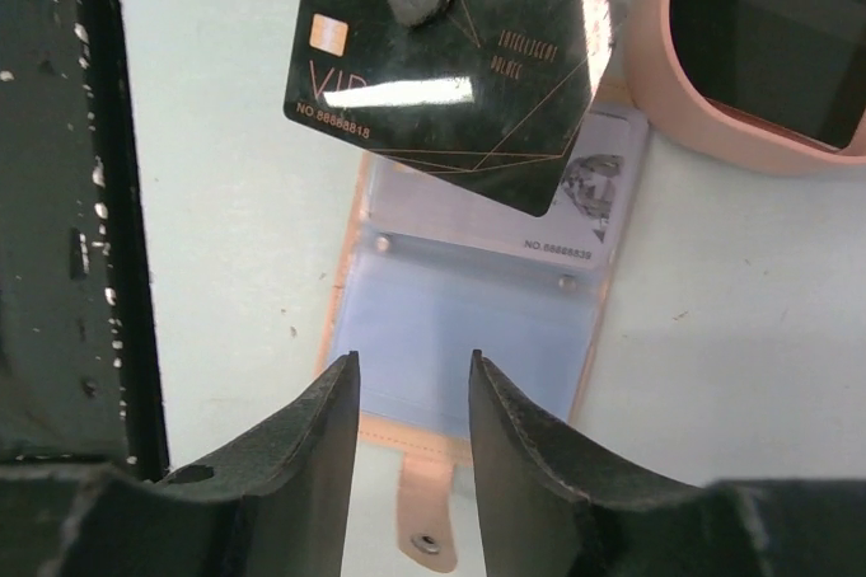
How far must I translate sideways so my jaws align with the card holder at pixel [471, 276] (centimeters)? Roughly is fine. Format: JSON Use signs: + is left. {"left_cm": -2}
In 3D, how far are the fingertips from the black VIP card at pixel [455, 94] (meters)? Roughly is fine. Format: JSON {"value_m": 0.07}
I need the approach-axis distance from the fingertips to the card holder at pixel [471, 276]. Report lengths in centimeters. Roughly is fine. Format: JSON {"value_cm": 6}
